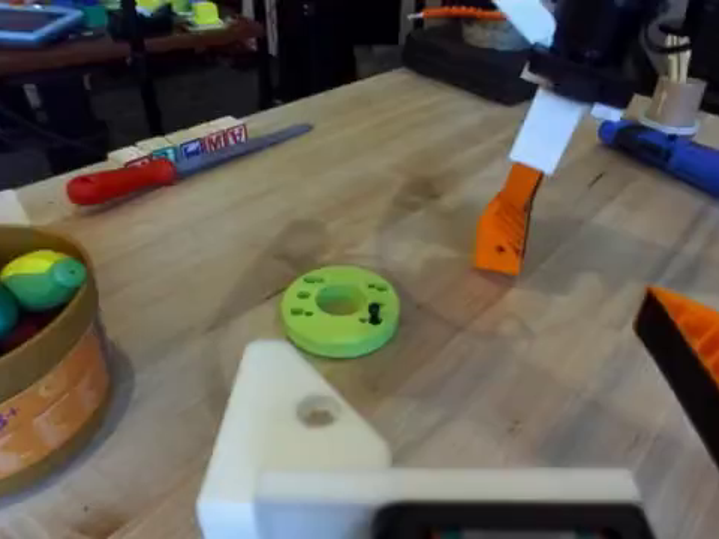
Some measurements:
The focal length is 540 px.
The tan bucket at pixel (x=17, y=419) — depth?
I'd estimate 27.2 cm.
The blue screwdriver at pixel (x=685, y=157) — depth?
I'd estimate 60.8 cm.
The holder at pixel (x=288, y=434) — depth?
I'd estimate 10.6 cm.
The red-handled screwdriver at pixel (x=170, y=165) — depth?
I'd estimate 57.9 cm.
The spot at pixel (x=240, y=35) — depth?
I'd estimate 152.7 cm.
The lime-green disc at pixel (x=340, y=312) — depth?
I'd estimate 42.4 cm.
